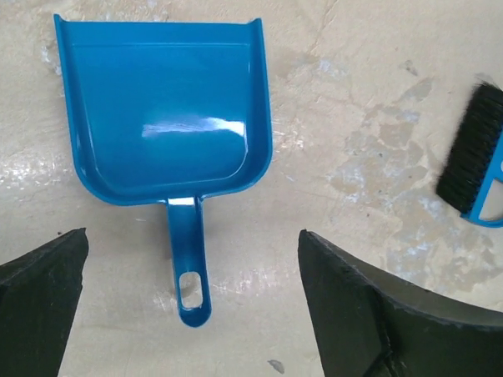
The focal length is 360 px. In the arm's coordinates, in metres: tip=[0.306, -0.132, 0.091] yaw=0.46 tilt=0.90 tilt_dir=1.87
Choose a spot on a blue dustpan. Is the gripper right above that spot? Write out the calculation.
Blue dustpan: pixel (163, 115)
Spot straight below the gripper: (175, 226)
Offset right in the image ≈ -0.007 m
Offset up in the image ≈ 0.067 m
Image right, in the arm's axes = (cos(yaw), sin(yaw)) = (cos(0.46), sin(0.46)) = (0.896, 0.444)
Image up, in the arm's axes = (-sin(yaw), cos(yaw)) = (-0.444, 0.896)
Move = offset right × image right + offset up × image up = -0.007 × (0.896, 0.444) + 0.067 × (-0.444, 0.896) = (-0.036, 0.057) m
Target = tip + move = (0.306, -0.132) + (-0.036, 0.057) = (0.270, -0.075) m
Length of the move = √((-0.036)² + 0.057²) = 0.067 m
Lined up (within 0.02 m)? 0.067 ≥ 0.02, so no
